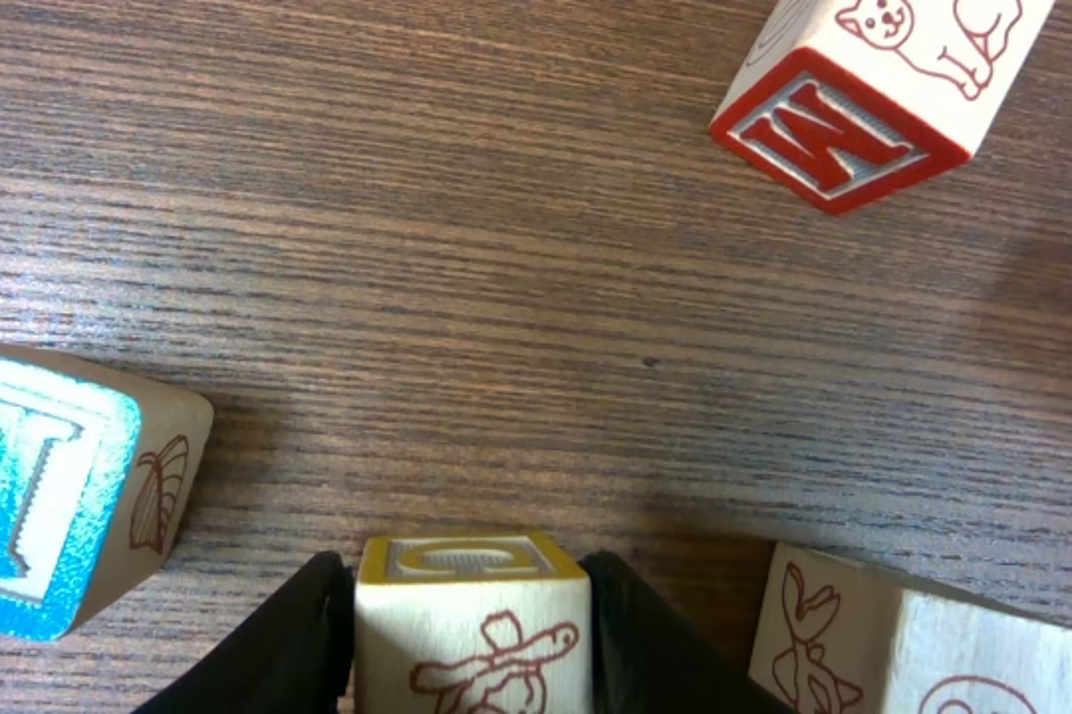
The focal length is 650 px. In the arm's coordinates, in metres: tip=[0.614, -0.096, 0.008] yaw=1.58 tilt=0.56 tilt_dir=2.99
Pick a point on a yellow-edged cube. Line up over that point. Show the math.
Yellow-edged cube: pixel (473, 645)
Going straight down, the gripper lands at: (468, 586)
Error right in the image ≈ -0.001 m
Error up in the image ≈ -0.002 m
Image right, in the arm's axes = (cos(yaw), sin(yaw)) = (cos(1.58), sin(1.58)) = (-0.009, 1.000)
Image up, in the arm's axes = (-sin(yaw), cos(yaw)) = (-1.000, -0.009)
Move = error right × image right + error up × image up = -0.001 × (-0.009, 1.000) + (-0.002) × (-1.000, -0.009) = (0.002, -0.001) m
Goal = tip + move = (0.614, -0.096) + (0.002, -0.001) = (0.616, -0.097) m
Distance to move = √(0.002² + (-0.001)²) = 0.002 m
Already lined up (within 0.02 m)? 0.002 < 0.02, so yes
